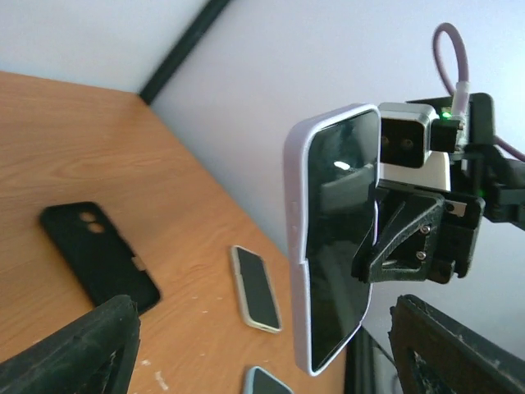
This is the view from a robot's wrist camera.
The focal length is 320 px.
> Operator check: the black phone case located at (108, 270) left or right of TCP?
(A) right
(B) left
B
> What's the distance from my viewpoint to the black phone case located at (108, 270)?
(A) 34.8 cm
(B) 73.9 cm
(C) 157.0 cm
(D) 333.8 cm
A
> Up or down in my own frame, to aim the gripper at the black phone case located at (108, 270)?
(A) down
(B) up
A
